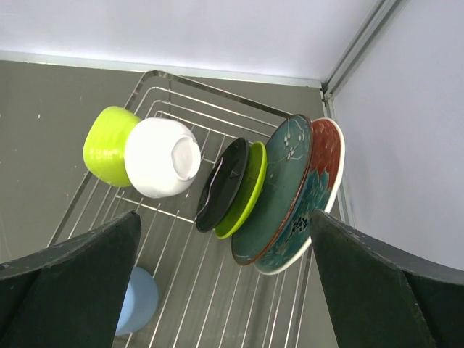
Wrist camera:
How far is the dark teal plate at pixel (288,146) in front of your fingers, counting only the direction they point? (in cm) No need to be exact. 21 cm
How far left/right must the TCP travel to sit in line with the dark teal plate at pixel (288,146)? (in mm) Right: 84 mm
